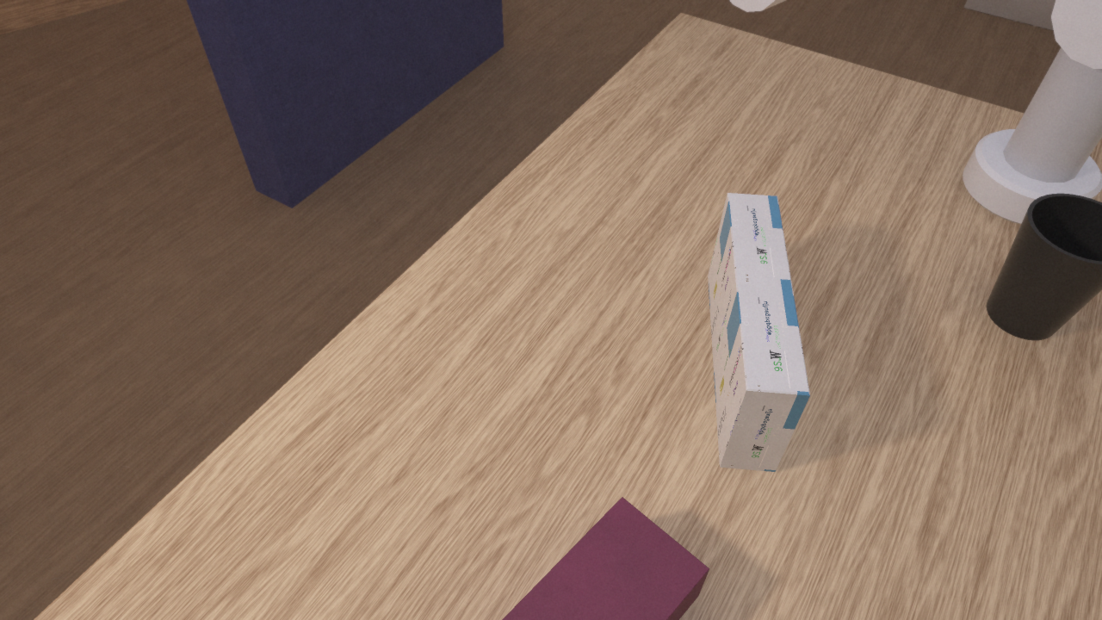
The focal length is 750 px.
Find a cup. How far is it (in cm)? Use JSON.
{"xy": [1047, 270], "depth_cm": 51.7}
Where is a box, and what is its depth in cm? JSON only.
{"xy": [754, 336], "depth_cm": 45.5}
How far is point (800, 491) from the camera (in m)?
0.484
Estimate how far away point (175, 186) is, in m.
1.809
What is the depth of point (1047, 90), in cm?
60.5
